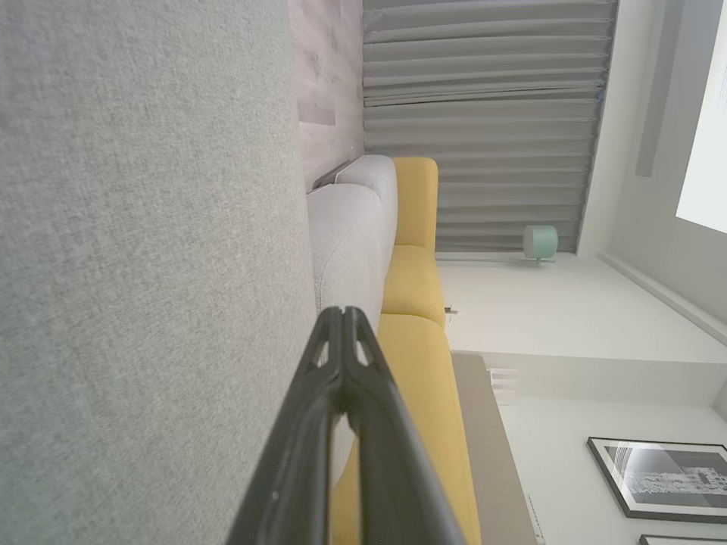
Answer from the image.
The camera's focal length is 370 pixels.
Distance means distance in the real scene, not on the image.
How far do you reckon the spot at pixel (48,26) is from the spot at pixel (210,409)? Tell me briefly. Answer: About 16.7 cm, straight-line.
Guess how far the spot at pixel (656,521) is from the lens. Tell me briefly. Answer: Roughly 136.8 cm from the viewpoint.
How far is the spot at pixel (210,409) from where the picture was taken? Tell me briefly. Answer: Approximately 18.4 cm.
Say the depth of the spot at pixel (48,26). Answer in a sentence. Answer: Its depth is about 10.2 cm.
I need to know if the spot at pixel (625,66) is closer than 200 cm to the camera. Answer: No
Please tell me the depth of the spot at pixel (95,397) as seen from the camera. Answer in a sentence. Answer: The spot at pixel (95,397) sits about 11.8 cm away.
How far is the spot at pixel (137,239) from me, looking through this camera? Tell me briefly. Answer: Roughly 13.7 cm from the viewpoint.
What's the camera's distance to the spot at pixel (645,157)? Answer in a sentence. Answer: It's about 315.0 cm away.
